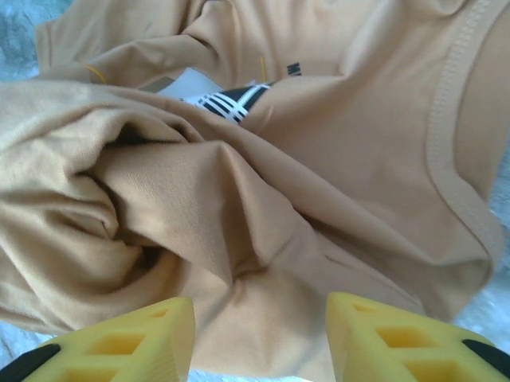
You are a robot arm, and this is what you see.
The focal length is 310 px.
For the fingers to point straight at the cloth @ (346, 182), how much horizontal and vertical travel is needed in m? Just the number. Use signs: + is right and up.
0.051, 0.000
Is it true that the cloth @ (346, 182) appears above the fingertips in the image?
yes
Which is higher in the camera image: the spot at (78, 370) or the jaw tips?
the jaw tips
